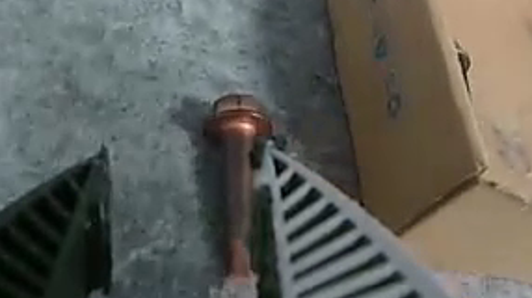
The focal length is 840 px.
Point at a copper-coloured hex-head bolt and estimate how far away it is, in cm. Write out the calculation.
Pixel: (235, 121)
Opposite edges: (239, 94), (239, 276)
Span in the image = 276 - 94 = 182 px
Actual span ~ 5.6 cm
Distance = focal length * actual span / span in the image = 840 * 5.6 / 182 = 25.8 cm
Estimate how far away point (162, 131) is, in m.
0.257
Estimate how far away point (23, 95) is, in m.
0.246
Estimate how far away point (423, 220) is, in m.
0.239
